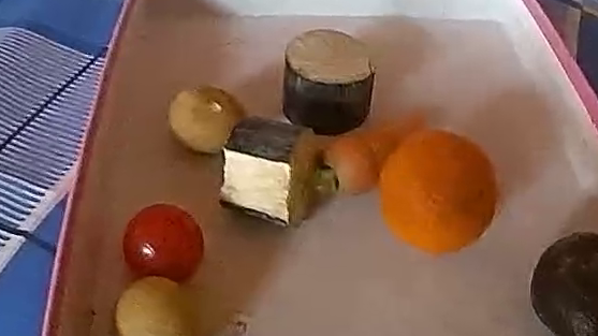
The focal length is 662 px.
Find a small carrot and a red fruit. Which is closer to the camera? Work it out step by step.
Small carrot: at (365, 156), depth ~ 22.5 cm
Red fruit: at (162, 240), depth ~ 19.2 cm
Depths: 19.2 < 22.5
Closer to the camera: red fruit
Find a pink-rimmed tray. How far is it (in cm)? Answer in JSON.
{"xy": [493, 75], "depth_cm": 29.7}
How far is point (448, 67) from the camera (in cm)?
29.8
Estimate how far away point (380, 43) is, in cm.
30.7
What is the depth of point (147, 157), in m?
0.241
